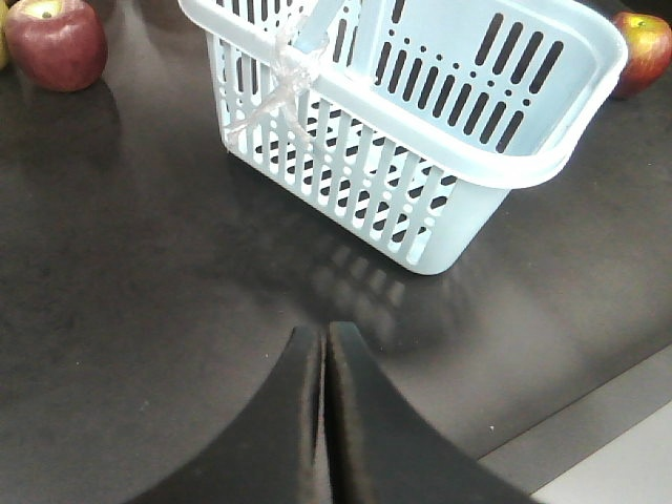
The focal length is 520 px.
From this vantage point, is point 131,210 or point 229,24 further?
point 131,210

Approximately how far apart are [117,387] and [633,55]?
553 millimetres

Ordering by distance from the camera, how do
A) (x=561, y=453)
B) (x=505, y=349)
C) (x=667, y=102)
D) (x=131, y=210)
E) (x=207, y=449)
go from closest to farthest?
(x=207, y=449) < (x=561, y=453) < (x=505, y=349) < (x=131, y=210) < (x=667, y=102)

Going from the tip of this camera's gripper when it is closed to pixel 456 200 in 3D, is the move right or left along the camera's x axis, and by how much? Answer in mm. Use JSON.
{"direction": "right", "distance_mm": 79}

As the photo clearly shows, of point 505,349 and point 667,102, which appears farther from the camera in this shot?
point 667,102

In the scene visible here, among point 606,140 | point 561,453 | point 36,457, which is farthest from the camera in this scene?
point 606,140

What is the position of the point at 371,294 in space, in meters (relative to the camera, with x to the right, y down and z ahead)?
(0.036, 0.047, 0.385)

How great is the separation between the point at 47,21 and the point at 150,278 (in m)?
0.24

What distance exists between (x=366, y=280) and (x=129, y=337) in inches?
6.70

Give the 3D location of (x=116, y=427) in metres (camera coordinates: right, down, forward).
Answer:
(-0.121, 0.115, 0.307)

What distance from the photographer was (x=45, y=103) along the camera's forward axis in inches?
18.31

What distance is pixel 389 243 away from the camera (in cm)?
38.5

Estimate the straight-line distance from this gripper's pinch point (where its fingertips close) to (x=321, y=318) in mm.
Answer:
249

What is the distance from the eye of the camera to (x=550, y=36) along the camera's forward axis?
1.249ft

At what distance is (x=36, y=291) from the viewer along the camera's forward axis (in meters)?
0.35

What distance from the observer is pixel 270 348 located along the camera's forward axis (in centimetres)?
34.9

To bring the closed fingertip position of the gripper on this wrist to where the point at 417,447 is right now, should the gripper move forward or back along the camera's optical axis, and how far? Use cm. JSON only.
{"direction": "back", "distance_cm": 5.0}

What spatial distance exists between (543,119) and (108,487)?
38.8 cm

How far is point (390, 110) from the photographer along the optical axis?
279 mm

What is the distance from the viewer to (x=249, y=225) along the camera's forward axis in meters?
0.41

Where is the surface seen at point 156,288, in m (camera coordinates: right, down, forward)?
(-0.116, 0.040, 0.366)

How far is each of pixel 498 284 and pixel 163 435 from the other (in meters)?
0.26

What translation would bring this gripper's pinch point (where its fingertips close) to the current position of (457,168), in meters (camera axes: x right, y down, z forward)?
(0.071, -0.063, 0.152)

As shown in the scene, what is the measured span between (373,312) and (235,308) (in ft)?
0.32

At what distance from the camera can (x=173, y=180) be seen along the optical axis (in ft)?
1.41

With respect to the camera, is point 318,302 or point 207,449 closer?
point 207,449

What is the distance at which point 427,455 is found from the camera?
6.9 cm
